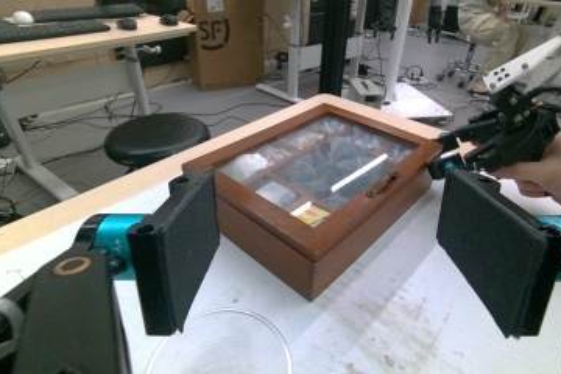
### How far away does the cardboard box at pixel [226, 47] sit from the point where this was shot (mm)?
2503

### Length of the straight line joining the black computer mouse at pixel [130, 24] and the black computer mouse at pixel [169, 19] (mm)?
168

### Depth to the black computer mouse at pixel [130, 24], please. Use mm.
1324

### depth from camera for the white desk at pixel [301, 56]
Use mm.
2338

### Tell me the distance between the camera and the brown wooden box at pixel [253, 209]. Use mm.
313

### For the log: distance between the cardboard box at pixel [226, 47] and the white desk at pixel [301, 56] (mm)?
594

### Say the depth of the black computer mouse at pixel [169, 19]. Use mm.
1424

